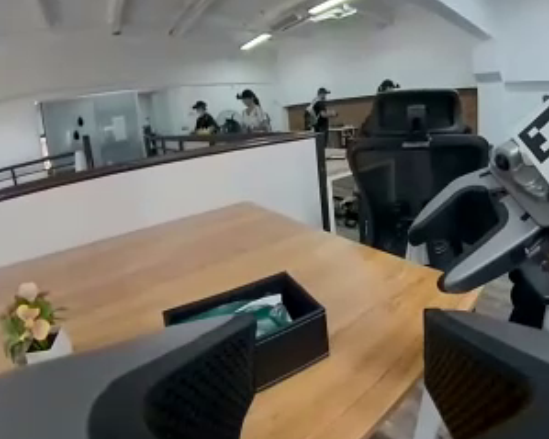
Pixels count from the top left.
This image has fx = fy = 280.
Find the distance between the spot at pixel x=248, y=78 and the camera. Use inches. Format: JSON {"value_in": 232.0}
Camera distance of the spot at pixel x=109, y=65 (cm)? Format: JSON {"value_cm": 498.3}
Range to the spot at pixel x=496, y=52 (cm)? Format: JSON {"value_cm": 267.3}
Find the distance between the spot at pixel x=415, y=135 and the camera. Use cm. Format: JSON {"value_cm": 80.0}
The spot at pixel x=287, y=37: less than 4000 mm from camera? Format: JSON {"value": false}
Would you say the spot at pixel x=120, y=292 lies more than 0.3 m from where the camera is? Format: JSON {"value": true}
